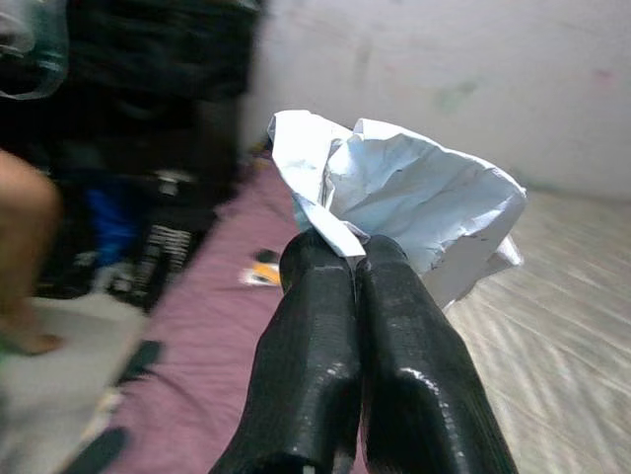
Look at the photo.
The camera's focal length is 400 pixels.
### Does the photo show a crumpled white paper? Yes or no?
Yes

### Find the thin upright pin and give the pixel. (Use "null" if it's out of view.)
null

